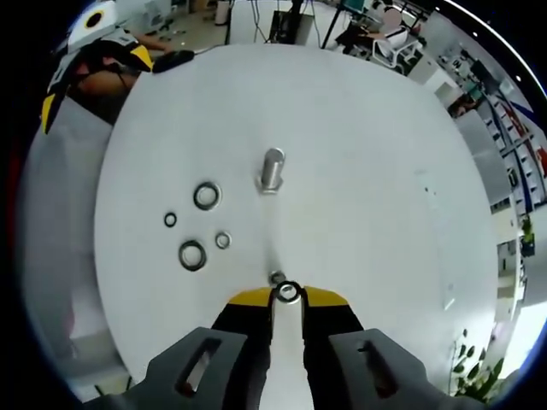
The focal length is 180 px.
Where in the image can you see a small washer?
(287, 291)

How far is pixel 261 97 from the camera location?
26.5 centimetres

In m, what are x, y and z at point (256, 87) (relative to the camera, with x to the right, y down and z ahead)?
(-0.044, -0.219, 0.273)

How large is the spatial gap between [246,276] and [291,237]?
2.68 inches

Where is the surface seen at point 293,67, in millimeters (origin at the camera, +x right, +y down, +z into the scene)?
(28, -316, 314)

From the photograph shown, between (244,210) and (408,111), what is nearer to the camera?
(244,210)

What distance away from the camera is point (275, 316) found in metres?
0.18

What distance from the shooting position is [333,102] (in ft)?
0.96

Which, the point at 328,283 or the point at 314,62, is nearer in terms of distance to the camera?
the point at 328,283

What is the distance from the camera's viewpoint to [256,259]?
193 millimetres

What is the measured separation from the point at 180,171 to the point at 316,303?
216 mm

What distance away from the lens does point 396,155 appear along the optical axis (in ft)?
0.93

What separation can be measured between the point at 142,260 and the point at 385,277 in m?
0.32

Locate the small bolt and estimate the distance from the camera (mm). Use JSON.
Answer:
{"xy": [277, 277], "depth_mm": 190}

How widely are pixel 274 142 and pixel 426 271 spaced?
33.1 cm

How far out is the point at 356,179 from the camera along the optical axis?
24.6 centimetres

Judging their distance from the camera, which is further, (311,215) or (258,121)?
(258,121)

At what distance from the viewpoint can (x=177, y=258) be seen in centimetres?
17.8

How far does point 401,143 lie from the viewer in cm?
29.8
